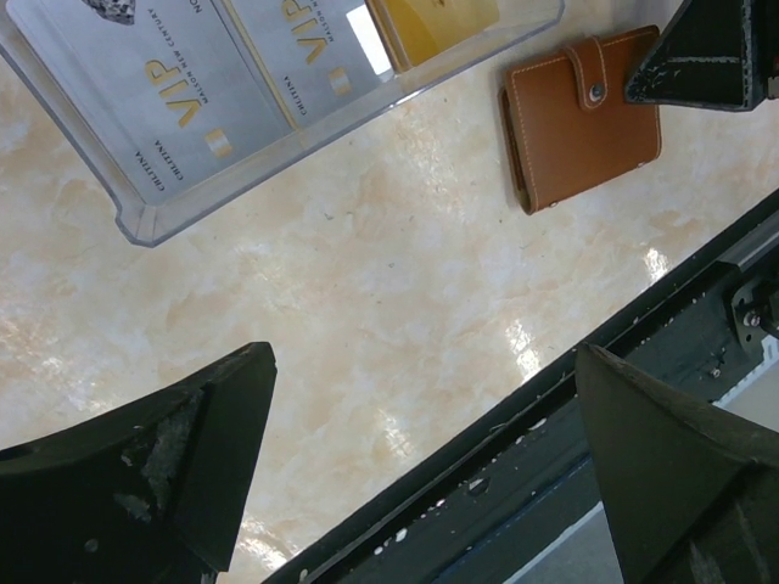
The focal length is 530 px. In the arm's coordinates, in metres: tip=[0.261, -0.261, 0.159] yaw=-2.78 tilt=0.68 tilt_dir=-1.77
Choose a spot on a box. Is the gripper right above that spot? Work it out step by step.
Box: pixel (195, 91)
Going straight down, the gripper lands at: (311, 251)
Offset right in the image ≈ -0.049 m
Offset up in the image ≈ 0.076 m
Image right, in the arm's axes = (cos(yaw), sin(yaw)) = (cos(-2.78), sin(-2.78)) = (-0.935, -0.354)
Image up, in the arm's axes = (-sin(yaw), cos(yaw)) = (0.354, -0.935)
Move = offset right · image right + offset up · image up = -0.049 · (-0.935, -0.354) + 0.076 · (0.354, -0.935) = (0.073, -0.054) m
Goal = tip + move = (0.261, -0.261) + (0.073, -0.054) = (0.334, -0.315) m
Length of the move = √(0.073² + (-0.054)²) = 0.091 m
Lined up (within 0.02 m)? 0.091 ≥ 0.02, so no
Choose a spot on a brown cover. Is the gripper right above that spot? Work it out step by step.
Brown cover: pixel (582, 139)
Going straight down, the gripper lands at: (311, 251)
Offset right in the image ≈ 0.158 m
Offset up in the image ≈ 0.057 m
Image right, in the arm's axes = (cos(yaw), sin(yaw)) = (cos(-2.78), sin(-2.78)) = (-0.935, -0.354)
Image up, in the arm's axes = (-sin(yaw), cos(yaw)) = (0.354, -0.935)
Move = offset right · image right + offset up · image up = 0.158 · (-0.935, -0.354) + 0.057 · (0.354, -0.935) = (-0.128, -0.109) m
Goal = tip + move = (0.261, -0.261) + (-0.128, -0.109) = (0.133, -0.370) m
Length of the move = √((-0.128)² + (-0.109)²) = 0.168 m
Lined up (within 0.02 m)? 0.168 ≥ 0.02, so no
